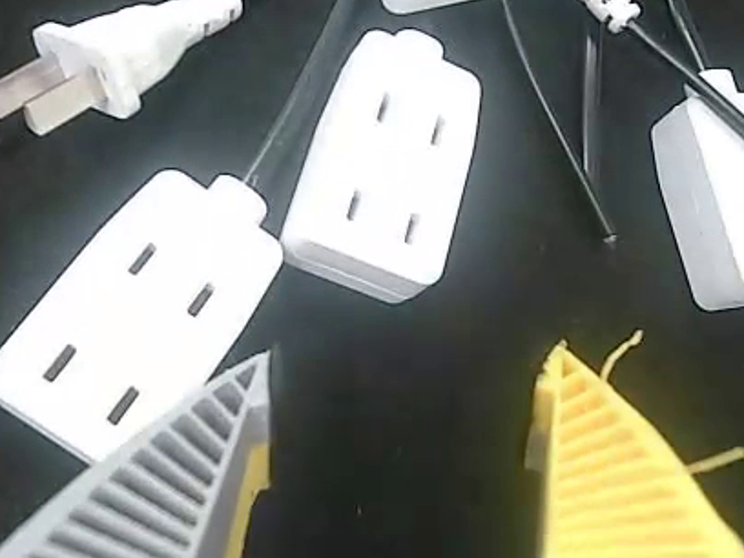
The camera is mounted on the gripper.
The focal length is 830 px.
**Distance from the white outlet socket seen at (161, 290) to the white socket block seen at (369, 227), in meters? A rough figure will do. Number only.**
0.04

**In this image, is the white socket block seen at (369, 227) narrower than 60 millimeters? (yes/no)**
Yes.

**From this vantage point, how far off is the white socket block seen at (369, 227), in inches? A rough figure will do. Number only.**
6

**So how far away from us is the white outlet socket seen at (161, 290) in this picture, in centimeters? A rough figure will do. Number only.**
14

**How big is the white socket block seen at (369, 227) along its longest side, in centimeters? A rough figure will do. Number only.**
6

